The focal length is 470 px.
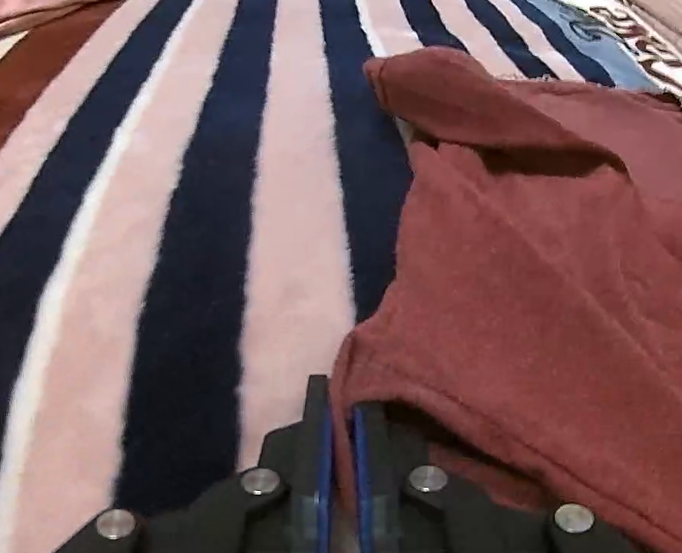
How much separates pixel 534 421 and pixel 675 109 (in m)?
0.311

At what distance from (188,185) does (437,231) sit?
0.100 metres

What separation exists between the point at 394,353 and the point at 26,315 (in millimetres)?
119

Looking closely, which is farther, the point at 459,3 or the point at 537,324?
the point at 459,3

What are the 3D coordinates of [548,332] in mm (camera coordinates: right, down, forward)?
(55, 15, 116)

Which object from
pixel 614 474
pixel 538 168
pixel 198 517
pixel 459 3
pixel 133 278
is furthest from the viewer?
pixel 459 3

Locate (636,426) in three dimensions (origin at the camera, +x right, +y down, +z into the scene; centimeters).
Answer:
(7.6, 3.9, 9.9)

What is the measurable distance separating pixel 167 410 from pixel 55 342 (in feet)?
0.149

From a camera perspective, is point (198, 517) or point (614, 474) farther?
point (614, 474)

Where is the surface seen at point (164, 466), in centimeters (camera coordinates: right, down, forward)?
(-4.6, 5.0, 10.9)

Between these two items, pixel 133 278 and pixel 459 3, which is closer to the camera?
pixel 133 278

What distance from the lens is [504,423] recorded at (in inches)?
3.95

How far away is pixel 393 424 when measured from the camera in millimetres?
98

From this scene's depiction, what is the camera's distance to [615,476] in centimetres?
9.1

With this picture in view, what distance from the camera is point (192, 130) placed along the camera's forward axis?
0.206m

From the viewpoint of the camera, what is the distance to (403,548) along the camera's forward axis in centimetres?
6.3

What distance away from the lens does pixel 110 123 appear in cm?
20.5

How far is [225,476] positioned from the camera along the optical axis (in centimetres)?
11.0

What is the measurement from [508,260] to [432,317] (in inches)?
1.22

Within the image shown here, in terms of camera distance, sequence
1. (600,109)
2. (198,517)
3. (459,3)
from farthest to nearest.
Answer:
(459,3)
(600,109)
(198,517)

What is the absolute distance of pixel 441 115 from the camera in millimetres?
177

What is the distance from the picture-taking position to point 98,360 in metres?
0.126

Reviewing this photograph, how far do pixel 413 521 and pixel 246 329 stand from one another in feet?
0.278
